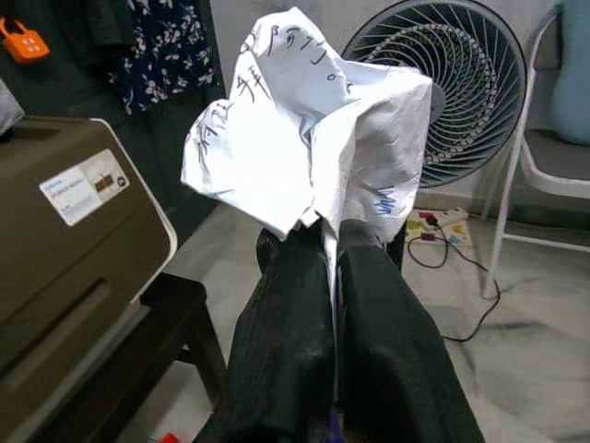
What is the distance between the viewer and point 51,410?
1.275ft

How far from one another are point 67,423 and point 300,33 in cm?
52.1

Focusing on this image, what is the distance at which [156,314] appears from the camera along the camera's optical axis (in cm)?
57.2

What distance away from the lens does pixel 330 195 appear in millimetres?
79

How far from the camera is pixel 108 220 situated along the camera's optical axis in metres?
0.440

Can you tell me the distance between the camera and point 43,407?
370 mm

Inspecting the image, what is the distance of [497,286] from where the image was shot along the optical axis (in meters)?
1.097

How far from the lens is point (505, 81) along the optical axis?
480 millimetres

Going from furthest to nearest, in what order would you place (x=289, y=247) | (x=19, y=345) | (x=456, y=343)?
(x=456, y=343)
(x=19, y=345)
(x=289, y=247)

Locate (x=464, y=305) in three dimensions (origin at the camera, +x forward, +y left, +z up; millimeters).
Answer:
(1051, -475, -238)

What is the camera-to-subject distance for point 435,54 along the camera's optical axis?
19.33 inches

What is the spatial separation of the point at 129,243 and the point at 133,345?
16.0cm

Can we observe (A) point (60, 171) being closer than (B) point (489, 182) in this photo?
Yes

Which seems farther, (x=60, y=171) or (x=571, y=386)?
(x=571, y=386)

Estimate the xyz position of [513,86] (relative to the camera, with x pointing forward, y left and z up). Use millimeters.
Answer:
(479, -280, 171)

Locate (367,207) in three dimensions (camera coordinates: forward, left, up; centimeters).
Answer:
(12.2, -2.4, 0.4)

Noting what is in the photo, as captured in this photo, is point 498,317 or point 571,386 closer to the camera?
point 571,386

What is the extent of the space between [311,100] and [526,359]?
41.01 inches

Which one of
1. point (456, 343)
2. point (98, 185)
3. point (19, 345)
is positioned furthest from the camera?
point (456, 343)

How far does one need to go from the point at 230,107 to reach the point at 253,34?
2.4cm

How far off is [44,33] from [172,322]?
720 mm

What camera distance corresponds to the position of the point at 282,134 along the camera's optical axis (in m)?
0.094

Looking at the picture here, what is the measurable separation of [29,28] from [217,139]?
96.4cm
